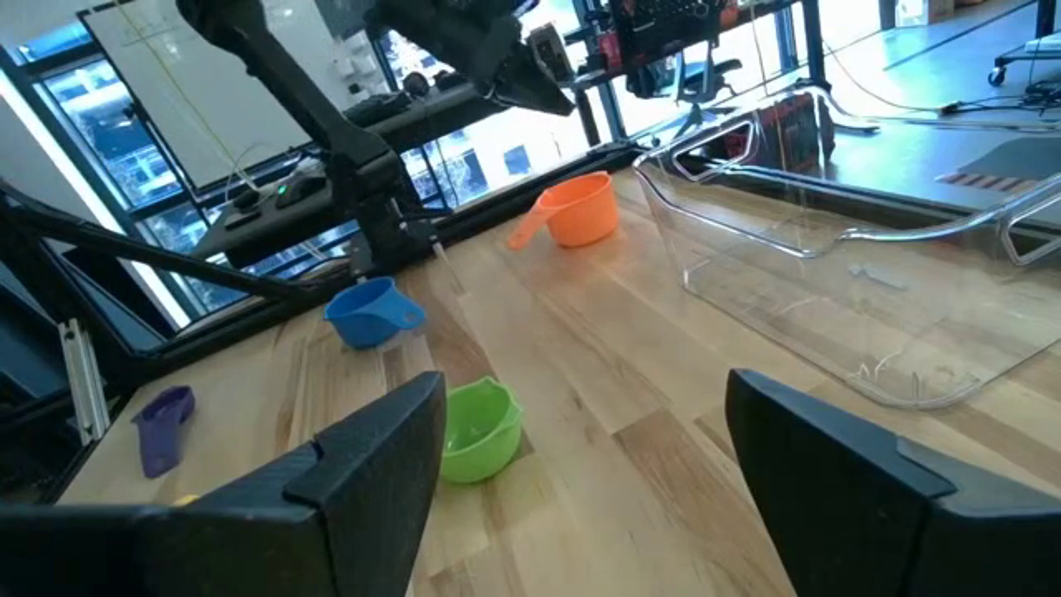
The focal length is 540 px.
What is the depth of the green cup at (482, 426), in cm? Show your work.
Actual size ≈ 6.8 cm
Edge pixels: (478, 480), (487, 377)
Size in pixels = √((487 − 478)² + (480 − 377)²) = 103 px
Depth = focal length × actual size ÷ size in pixels = 540 × 6.8 ÷ 103 = 35.7 cm
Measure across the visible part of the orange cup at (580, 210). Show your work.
Actual size ≈ 12.2 cm
Edge pixels: (515, 228), (616, 201)
Size in pixels = √((616 − 515)² + (228 − 201)²) = 105 px
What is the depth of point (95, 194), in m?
2.922
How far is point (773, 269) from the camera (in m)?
0.424
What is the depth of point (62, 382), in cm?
67.3
